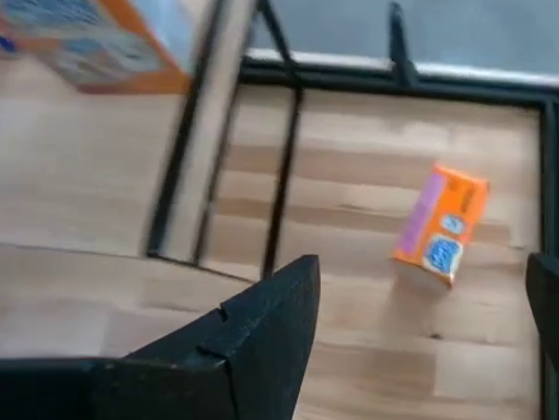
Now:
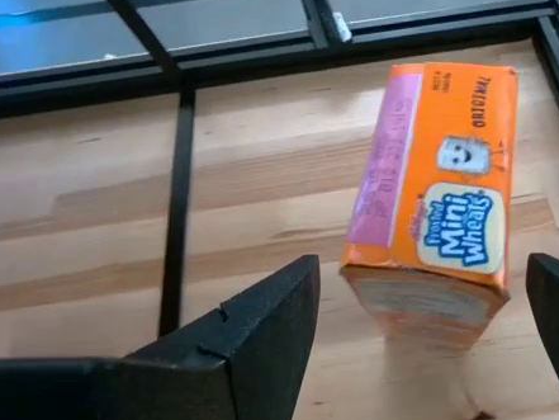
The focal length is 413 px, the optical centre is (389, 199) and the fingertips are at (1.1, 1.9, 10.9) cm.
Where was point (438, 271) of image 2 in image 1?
[428, 270]
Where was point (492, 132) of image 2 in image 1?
[468, 216]
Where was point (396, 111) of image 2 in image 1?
[429, 193]
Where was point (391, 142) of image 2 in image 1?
[423, 208]
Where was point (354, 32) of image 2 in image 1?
[420, 80]
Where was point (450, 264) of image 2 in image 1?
[434, 269]
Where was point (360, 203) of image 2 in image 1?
[403, 232]
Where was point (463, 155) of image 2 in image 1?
[452, 223]
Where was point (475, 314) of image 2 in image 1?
[441, 289]
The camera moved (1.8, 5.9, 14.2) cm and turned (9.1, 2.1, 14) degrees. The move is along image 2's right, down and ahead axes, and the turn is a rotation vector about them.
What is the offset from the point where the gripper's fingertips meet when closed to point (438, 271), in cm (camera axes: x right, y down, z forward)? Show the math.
Match in image 1: (428, 270)
Lens distortion: small
Corrected for the turn = (428, 270) rotated by (-9.1, -2.1, -14) degrees = (439, 329)
Shift in y = 329 - 271 = 58 px
Pixels from centre = 329 - 199 = 130 px
Depth = (focal length * move down - pixels from centre * move ahead) / shift = (413 * 5.9 - 130 * 14.2) / 58 = (2436.7 - 1846) / 58 = 590.7 / 58 = 10.2 cm
Right of the camera = (x - centre x) * depth / focal length = (438 - 389) * 10.2 / 413 = 1.2 cm
Down from the camera = (y - centre y) * depth / focal length = (271 - 199) * 10.2 / 413 = 1.8 cm
From the fingertips = (right, down, depth) - fingertips = (1.2, 1.8, 10.2) - (1.1, 1.9, 10.9) = (0.1, -0.1, -0.7) cm
If I closed now, would that point be between the fingertips? yes
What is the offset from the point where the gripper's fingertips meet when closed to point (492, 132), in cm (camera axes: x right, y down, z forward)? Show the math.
Match in image 1: (468, 216)
Lens distortion: small
Corrected for the turn = (468, 216) rotated by (-9.1, -2.1, -14) degrees = (463, 264)
Shift in y = 264 - 132 = 132 px
Pixels from centre = 264 - 199 = 65 px
Depth = (focal length * move down - pixels from centre * move ahead) / shift = (413 * 5.9 - 65 * 14.2) / 132 = (2436.7 - 923) / 132 = 1513.7 / 132 = 11.5 cm
Right of the camera = (x - centre x) * depth / focal length = (492 - 389) * 11.5 / 413 = 2.9 cm
Down from the camera = (y - centre y) * depth / focal length = (132 - 199) * 11.5 / 413 = -1.9 cm
From the fingertips = (right, down, depth) - fingertips = (2.9, -1.9, 11.5) - (1.1, 1.9, 10.9) = (1.8, -3.8, 0.6) cm
If I closed now, would that point be between the fingertips? no
